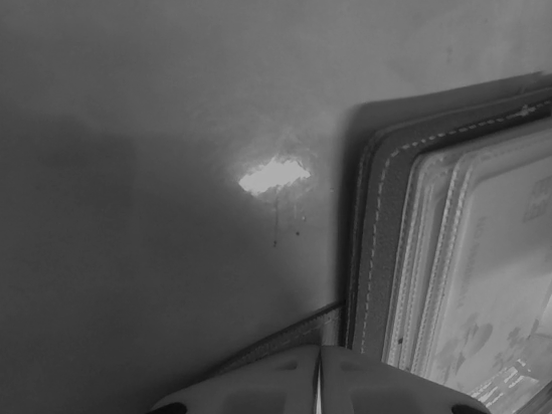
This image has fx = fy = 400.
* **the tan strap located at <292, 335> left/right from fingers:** left by 0.6 cm
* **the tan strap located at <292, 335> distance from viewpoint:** 8.4 cm
